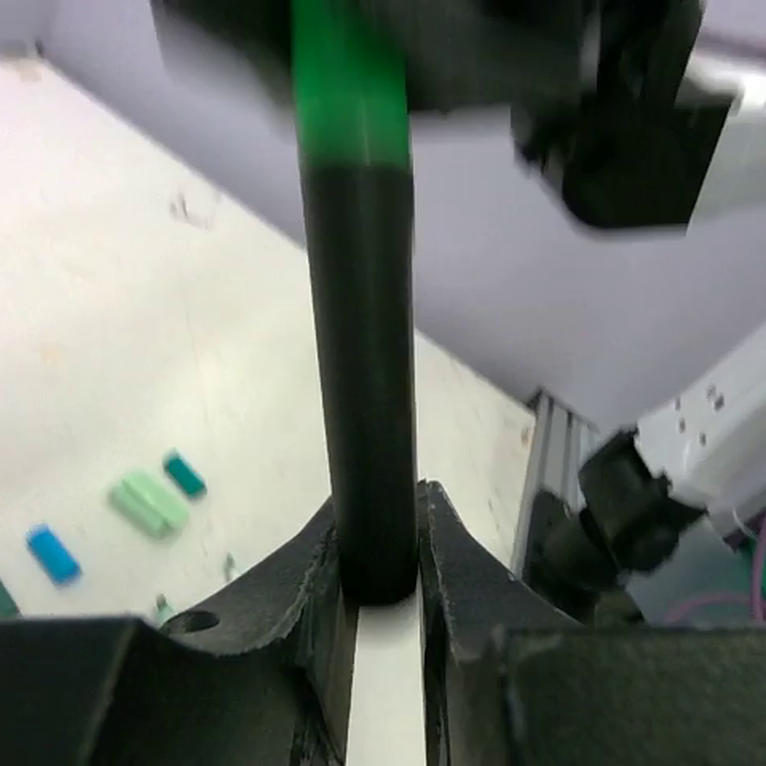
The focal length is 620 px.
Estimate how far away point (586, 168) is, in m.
0.224
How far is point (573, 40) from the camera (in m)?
0.120
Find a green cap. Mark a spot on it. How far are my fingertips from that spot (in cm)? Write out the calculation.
Where the fingertips would meet: at (399, 490), depth ≈ 14.8 cm
Green cap: at (348, 96), depth ≈ 7.7 cm
Forward = object depth - fingertip depth = 7.7 - 14.8 = -7.1 cm
Right of the fingertips ≈ -0.2 cm
Down from the fingertips ≈ -6.1 cm
Distance = √(forward² + right² + down²) = √((-7.1)² + (-0.2)² + (-6.1)²) = 9.4 cm
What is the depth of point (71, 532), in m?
0.339
